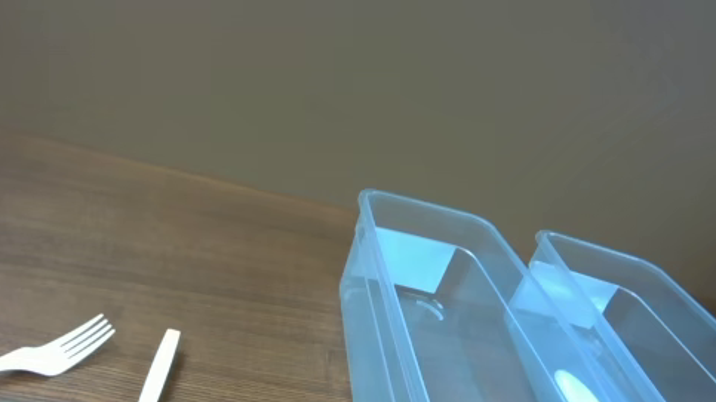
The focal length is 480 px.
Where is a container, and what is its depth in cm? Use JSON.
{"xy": [469, 356], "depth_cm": 43.1}
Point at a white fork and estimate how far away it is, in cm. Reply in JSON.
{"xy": [49, 358], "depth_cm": 30.3}
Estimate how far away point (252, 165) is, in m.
0.60
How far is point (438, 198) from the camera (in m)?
0.62
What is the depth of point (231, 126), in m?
0.57
